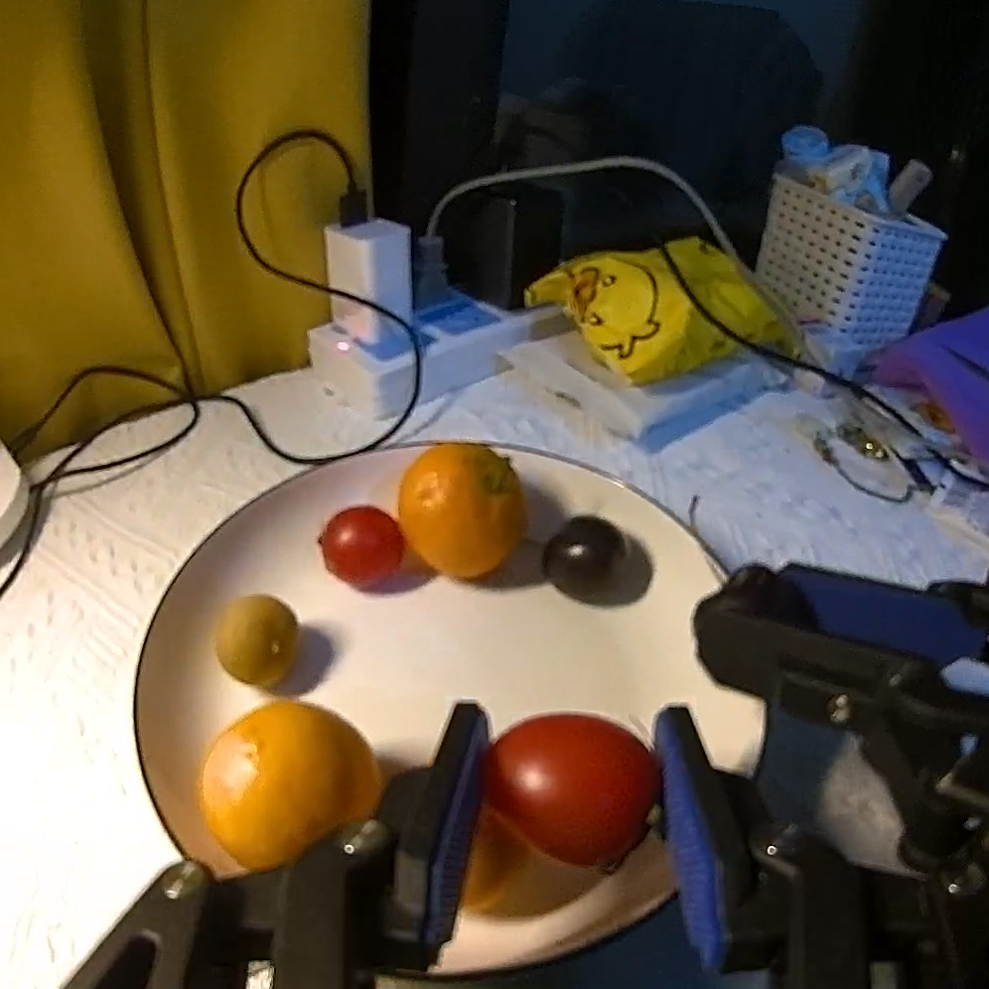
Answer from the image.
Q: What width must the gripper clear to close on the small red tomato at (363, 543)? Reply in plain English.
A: I'd put it at 1.0 inches.
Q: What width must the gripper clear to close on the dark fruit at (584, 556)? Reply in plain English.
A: I'd put it at 1.0 inches.
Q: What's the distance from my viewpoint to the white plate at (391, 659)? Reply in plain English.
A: It's about 7.1 inches away.
